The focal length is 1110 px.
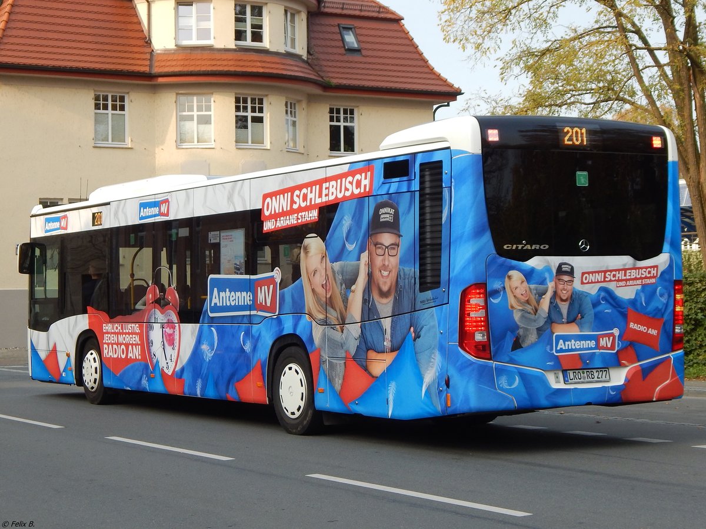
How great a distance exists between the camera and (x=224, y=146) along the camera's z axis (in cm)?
3694

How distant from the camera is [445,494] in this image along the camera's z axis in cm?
807

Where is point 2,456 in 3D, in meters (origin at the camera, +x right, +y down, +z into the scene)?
(-3.38, 1.85, 10.66)

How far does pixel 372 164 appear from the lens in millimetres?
10781

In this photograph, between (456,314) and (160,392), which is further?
(160,392)

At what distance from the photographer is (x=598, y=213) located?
10258 millimetres

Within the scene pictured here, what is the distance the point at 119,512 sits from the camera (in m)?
7.70

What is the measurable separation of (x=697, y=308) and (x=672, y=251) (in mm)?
10141

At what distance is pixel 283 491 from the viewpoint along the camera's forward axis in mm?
8398

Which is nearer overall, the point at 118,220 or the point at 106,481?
the point at 106,481

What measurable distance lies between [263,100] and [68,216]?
21.1 metres

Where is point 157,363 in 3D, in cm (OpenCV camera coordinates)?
(-260, 132, 1472)

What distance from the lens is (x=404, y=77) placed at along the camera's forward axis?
40938 millimetres

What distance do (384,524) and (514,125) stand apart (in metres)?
4.34

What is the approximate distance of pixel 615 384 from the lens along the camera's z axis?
10.3 metres

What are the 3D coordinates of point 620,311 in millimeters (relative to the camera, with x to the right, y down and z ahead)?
(2510, 444, 10359)

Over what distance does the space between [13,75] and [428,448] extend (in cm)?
2833

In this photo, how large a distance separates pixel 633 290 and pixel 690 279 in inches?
418

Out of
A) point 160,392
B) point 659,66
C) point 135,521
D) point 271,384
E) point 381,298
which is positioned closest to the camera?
point 135,521

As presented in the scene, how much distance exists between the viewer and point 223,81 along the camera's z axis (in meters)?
36.5

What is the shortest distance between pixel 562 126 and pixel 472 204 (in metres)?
1.26

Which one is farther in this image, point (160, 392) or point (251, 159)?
point (251, 159)

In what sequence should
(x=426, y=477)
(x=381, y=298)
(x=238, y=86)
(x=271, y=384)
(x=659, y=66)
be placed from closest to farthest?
(x=426, y=477) < (x=381, y=298) < (x=271, y=384) < (x=659, y=66) < (x=238, y=86)
